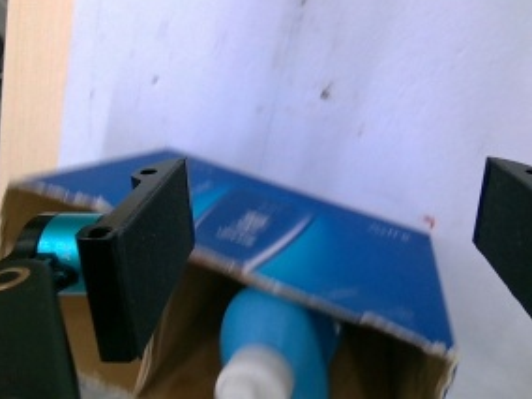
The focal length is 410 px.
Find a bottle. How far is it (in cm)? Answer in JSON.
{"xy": [278, 338], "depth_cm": 19.2}
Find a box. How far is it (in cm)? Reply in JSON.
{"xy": [287, 244], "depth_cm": 24.0}
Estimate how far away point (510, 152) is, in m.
0.315
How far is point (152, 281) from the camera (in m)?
0.081
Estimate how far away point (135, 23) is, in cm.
36.1
